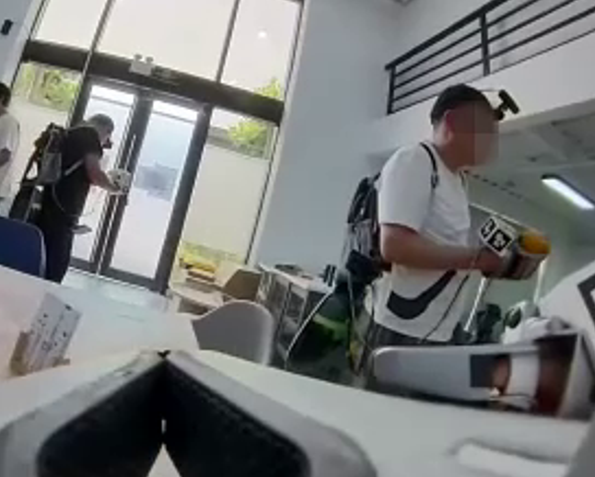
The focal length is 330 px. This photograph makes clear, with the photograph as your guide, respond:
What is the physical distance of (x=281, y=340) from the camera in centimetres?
295.0

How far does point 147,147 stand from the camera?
11.859 ft

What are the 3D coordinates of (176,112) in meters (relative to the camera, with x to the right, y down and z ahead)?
(-1.428, -1.569, 3.715)

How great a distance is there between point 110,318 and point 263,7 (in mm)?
4724

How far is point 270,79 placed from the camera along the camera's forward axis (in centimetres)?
412.4

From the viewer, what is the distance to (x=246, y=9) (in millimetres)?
3931

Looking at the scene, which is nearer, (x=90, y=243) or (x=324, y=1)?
(x=90, y=243)

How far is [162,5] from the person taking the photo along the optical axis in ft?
11.491

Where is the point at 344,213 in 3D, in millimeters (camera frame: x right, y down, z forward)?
(600, -313, 4415)

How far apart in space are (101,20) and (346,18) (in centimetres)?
337.9

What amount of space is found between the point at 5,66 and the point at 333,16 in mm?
4388

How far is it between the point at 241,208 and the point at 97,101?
229.4 centimetres

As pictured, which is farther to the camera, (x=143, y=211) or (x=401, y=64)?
(x=401, y=64)

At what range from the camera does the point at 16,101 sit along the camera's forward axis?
280.8 centimetres

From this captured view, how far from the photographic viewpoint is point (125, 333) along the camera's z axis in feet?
2.312

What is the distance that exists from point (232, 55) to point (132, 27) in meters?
1.405

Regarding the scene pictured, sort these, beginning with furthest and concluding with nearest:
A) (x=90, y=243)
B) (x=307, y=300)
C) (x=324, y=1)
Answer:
(x=324, y=1)
(x=90, y=243)
(x=307, y=300)

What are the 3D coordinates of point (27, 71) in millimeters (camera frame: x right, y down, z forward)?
(-3204, -2100, 2817)

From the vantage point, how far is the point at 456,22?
335.1 cm

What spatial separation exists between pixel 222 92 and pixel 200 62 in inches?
20.45

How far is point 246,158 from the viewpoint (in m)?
4.114

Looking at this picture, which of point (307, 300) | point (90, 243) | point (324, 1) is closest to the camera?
point (307, 300)

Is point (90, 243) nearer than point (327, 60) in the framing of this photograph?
Yes
